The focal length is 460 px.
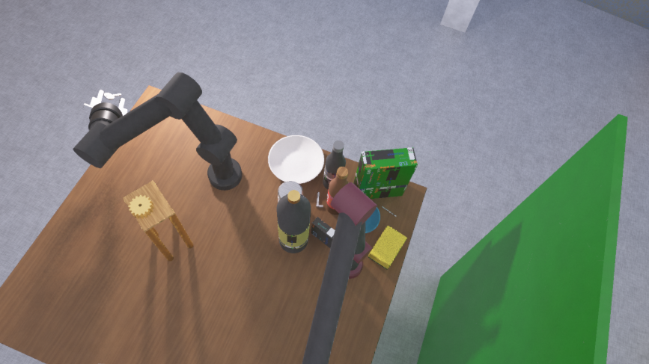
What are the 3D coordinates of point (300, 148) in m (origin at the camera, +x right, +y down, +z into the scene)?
(-0.079, -0.111, 1.508)

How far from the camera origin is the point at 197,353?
3.984ft

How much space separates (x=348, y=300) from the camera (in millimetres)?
1302

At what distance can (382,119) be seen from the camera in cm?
251.3

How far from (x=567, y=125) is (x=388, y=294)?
185.2cm

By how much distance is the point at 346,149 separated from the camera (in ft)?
7.905

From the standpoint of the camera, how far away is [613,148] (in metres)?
0.928

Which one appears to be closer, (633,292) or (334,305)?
(334,305)

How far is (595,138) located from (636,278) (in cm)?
156.3

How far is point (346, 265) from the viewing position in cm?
77.8

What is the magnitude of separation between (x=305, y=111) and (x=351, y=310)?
143.8cm

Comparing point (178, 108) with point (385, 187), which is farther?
point (385, 187)

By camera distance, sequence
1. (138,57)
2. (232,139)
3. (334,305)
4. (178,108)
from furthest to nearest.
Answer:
1. (138,57)
2. (232,139)
3. (178,108)
4. (334,305)

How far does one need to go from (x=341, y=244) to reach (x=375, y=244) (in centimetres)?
58.2

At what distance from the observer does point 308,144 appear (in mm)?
1501

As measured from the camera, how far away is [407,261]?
2154 millimetres

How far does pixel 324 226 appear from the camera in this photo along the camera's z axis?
1.309m

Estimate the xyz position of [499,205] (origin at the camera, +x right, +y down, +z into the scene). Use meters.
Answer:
(0.891, 0.122, 2.316)

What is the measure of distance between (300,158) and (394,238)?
40.2 centimetres

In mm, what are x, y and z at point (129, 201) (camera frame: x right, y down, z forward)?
(-475, 48, 1120)

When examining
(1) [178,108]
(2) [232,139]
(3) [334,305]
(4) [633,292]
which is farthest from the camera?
(4) [633,292]

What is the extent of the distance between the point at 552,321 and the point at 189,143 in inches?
45.18

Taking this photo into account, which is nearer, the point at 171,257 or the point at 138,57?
the point at 171,257
